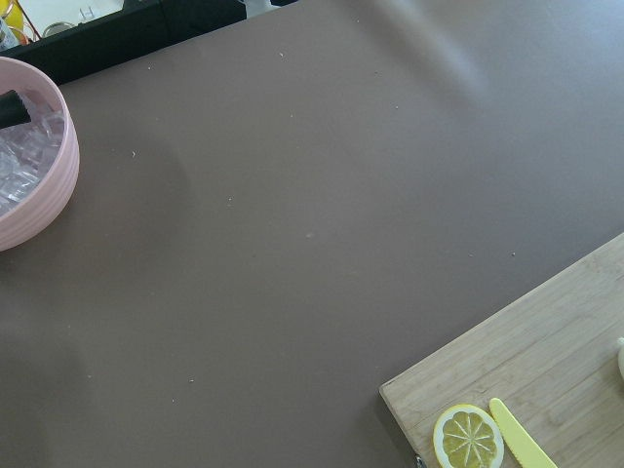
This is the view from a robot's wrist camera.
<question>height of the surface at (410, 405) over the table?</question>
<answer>Around 1.7cm</answer>
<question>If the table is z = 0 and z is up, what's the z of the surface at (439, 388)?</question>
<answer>Around 1.5cm</answer>
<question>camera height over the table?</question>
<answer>Around 42.6cm</answer>
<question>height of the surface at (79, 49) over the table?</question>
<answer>Around 3.0cm</answer>
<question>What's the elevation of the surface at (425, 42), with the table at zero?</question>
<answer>Around 0.0cm</answer>
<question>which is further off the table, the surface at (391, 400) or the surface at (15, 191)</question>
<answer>The surface at (15, 191)</answer>
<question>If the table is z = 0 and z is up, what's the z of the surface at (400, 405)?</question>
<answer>Around 1.7cm</answer>
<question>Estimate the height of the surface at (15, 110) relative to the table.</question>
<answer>Around 8.0cm</answer>
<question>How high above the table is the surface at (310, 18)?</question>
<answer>Around 0.0cm</answer>
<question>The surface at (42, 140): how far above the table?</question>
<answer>Around 7.2cm</answer>
